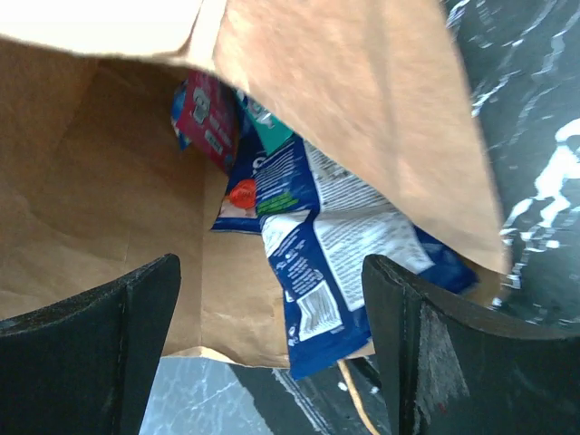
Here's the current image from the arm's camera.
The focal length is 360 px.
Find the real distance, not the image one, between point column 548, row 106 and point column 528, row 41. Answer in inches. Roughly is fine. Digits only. 2
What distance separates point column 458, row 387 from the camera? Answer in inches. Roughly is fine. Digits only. 3
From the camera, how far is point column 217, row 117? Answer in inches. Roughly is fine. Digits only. 13
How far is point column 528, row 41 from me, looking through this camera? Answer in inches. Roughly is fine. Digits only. 9
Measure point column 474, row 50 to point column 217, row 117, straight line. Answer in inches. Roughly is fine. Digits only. 8
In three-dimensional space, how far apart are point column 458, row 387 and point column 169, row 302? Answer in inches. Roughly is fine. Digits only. 4
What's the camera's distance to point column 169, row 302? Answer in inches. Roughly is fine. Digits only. 5
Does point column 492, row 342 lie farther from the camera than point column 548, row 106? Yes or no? no
